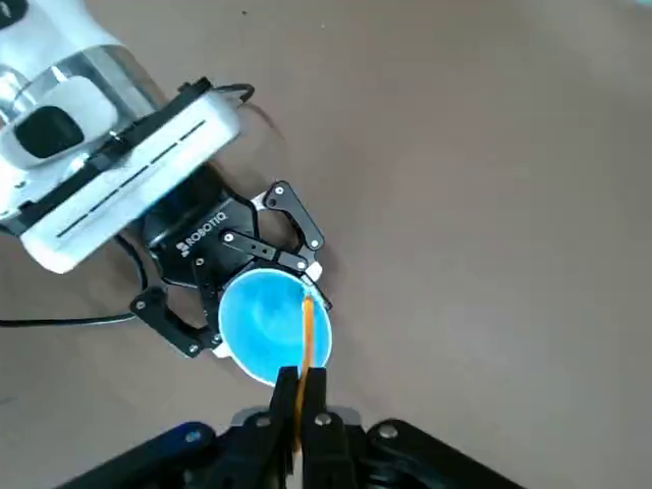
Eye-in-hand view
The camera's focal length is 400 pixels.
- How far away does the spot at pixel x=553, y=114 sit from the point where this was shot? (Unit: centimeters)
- Approximately 36.2 cm.
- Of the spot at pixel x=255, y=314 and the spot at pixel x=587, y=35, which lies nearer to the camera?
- The spot at pixel x=255, y=314 is closer.
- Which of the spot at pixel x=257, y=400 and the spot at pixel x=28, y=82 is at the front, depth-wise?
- I'd say the spot at pixel x=28, y=82.
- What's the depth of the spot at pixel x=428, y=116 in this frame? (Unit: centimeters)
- 35.6 cm or so.
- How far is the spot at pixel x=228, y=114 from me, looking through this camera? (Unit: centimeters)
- 19.1 cm or so.
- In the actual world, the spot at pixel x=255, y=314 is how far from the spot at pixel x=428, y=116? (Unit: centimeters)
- That's roughly 23.1 cm.
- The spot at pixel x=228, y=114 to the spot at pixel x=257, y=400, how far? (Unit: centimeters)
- My estimate is 25.2 cm.
